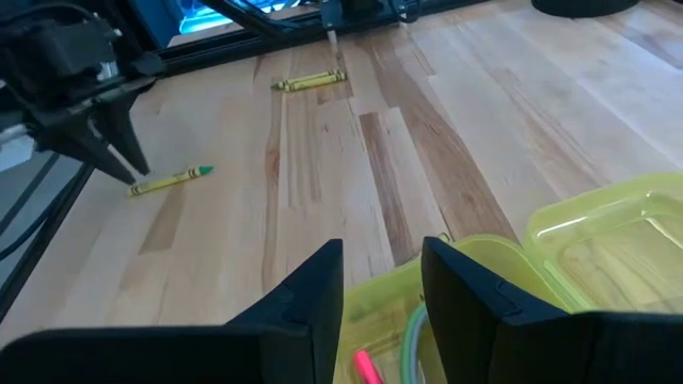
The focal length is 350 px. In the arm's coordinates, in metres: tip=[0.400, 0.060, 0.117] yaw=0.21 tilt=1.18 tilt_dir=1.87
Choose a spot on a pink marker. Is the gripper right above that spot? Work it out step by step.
Pink marker: pixel (368, 368)
Where the gripper would land: (415, 377)
Error right in the image ≈ -0.025 m
Error up in the image ≈ 0.005 m
Image right, in the arm's axes = (cos(yaw), sin(yaw)) = (cos(0.21), sin(0.21)) = (0.978, 0.208)
Image up, in the arm's axes = (-sin(yaw), cos(yaw)) = (-0.208, 0.978)
Move = error right · image right + error up · image up = -0.025 · (0.978, 0.208) + 0.005 · (-0.208, 0.978) = (-0.025, 0.000) m
Target = tip + move = (0.400, 0.060) + (-0.025, 0.000) = (0.375, 0.060) m
Length of the move = √((-0.025)² + 0.000²) = 0.025 m
Lined up (within 0.02 m)? 0.025 ≥ 0.02, so no
